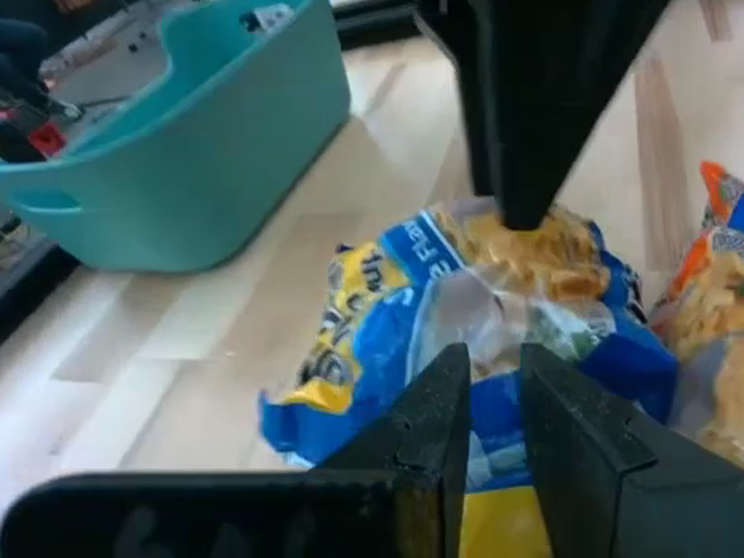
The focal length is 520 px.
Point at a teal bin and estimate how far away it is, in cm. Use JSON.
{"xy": [160, 191], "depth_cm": 22.5}
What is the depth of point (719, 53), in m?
0.29
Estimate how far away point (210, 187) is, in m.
0.24
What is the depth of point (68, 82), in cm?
398.3
